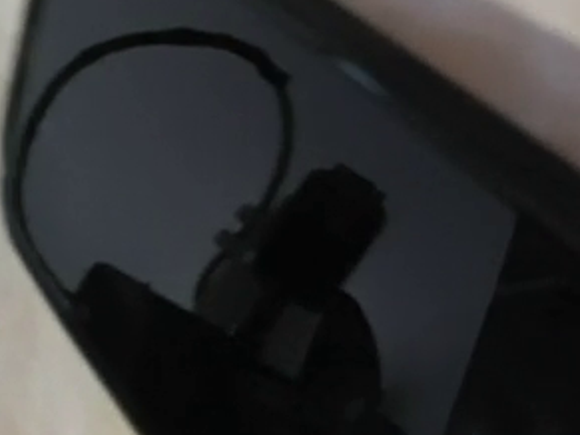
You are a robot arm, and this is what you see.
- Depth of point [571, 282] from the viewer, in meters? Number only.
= 0.093
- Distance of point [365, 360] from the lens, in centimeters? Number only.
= 11.7
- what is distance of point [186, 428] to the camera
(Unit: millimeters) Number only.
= 151
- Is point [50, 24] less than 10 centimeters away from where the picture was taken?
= No
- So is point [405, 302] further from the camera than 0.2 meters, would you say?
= No
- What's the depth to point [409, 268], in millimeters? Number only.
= 110
